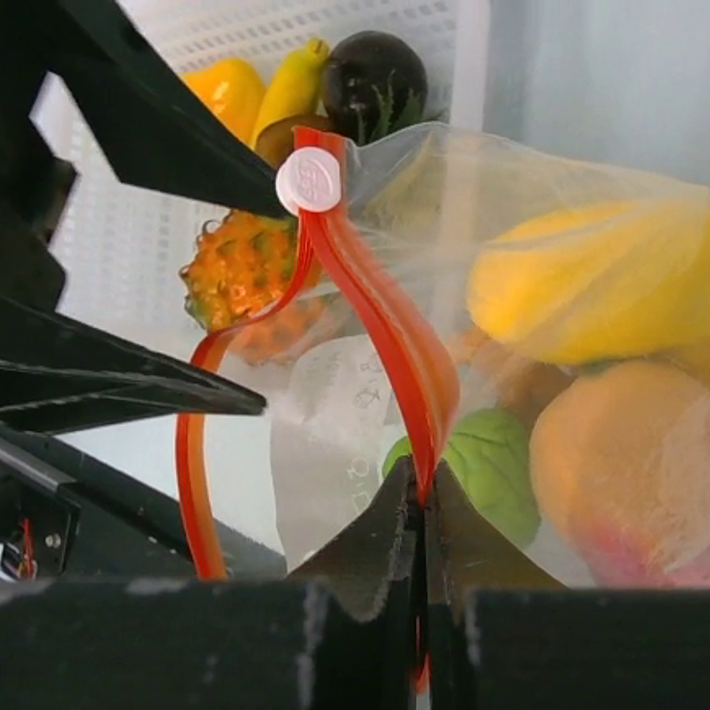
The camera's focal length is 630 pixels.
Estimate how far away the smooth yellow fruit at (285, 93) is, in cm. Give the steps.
Real size ≈ 3.6 cm
Opposite edges: (269, 85), (316, 108)
Size in the image = √((316 - 269)² + (108 - 85)²) = 52 px
Distance = focal length · real size / size in the image = 630 · 3.6 / 52 = 43.6 cm
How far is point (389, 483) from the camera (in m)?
0.12
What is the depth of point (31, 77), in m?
0.19
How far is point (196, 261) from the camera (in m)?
0.38
